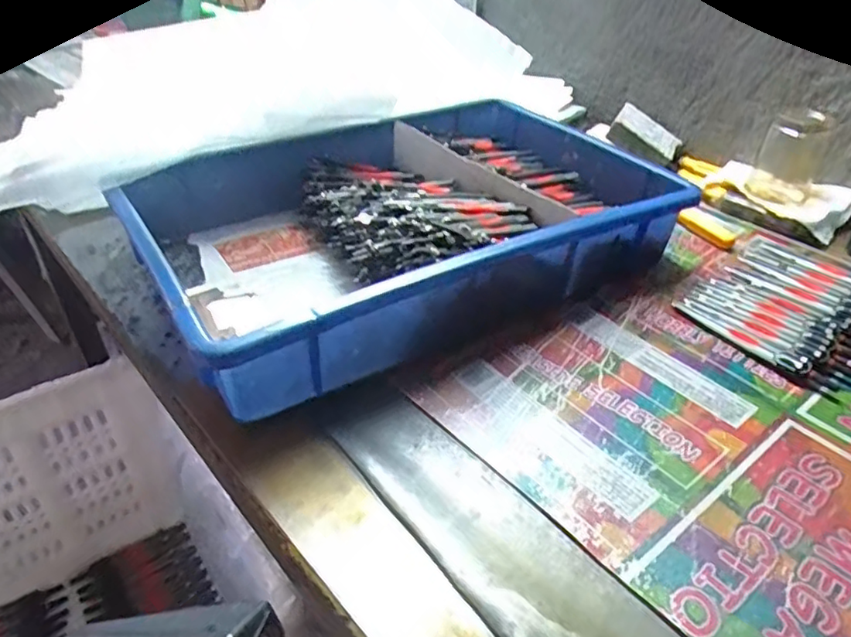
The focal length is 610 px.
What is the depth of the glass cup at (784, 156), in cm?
60.4
